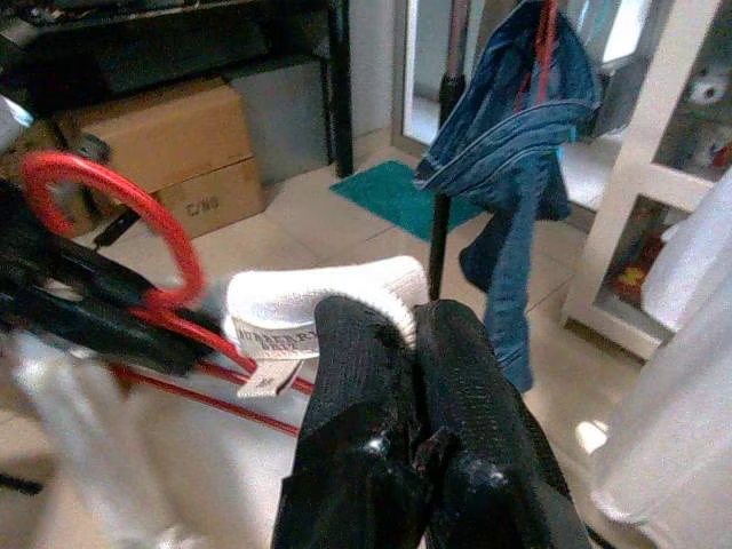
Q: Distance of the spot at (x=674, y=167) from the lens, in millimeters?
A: 889 millimeters.
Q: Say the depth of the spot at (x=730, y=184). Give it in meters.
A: 0.472 meters.
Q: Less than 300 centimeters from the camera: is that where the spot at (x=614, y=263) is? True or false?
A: True.
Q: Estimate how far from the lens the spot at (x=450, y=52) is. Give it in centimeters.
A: 51.9 centimeters.
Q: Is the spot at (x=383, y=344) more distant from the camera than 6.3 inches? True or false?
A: False.
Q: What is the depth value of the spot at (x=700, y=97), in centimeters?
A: 81.3 centimeters.
